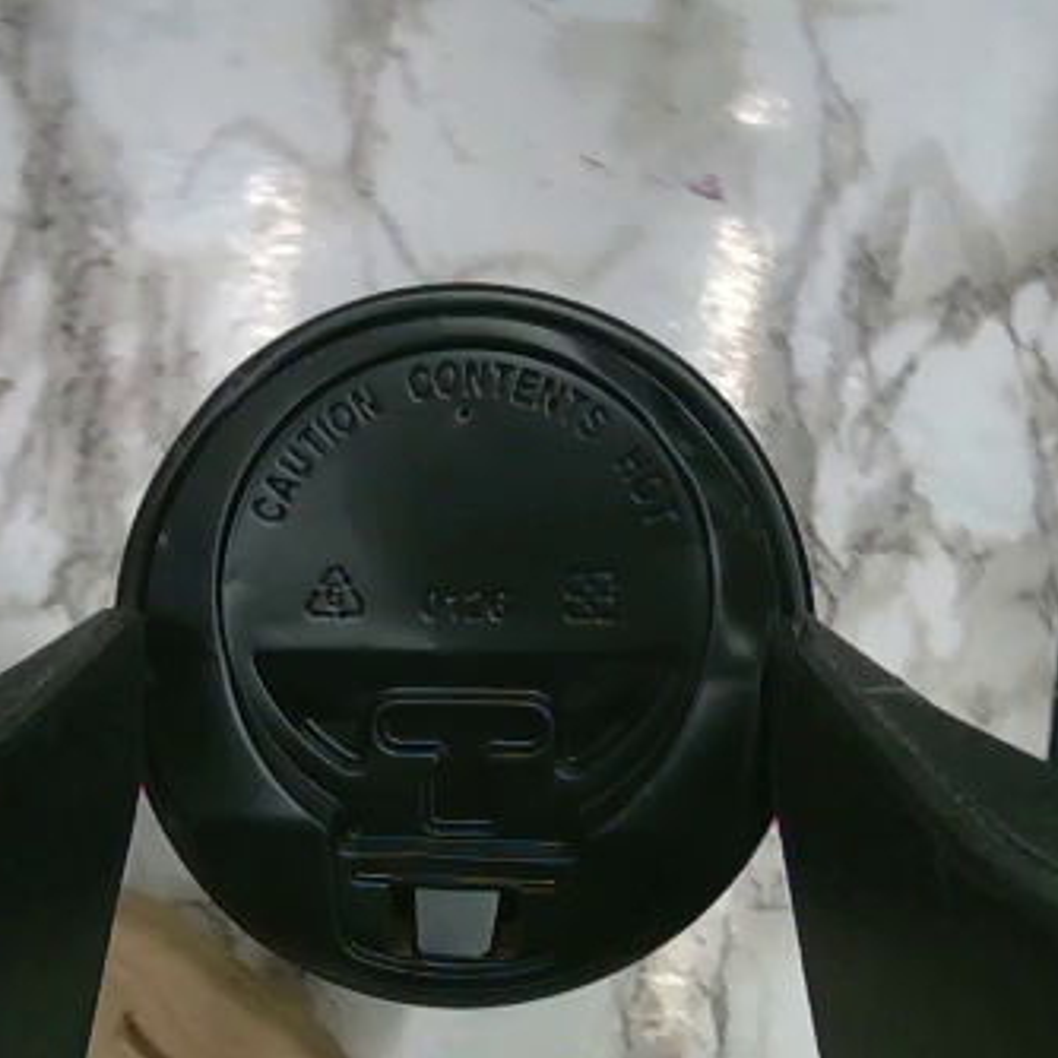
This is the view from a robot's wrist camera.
What's the distance to the black lid from the camera position?
A) 14.7 centimetres
B) 6.7 centimetres
=> A
Grasp planning: width of the black lid?
A) 7.8 centimetres
B) 3.8 centimetres
=> A
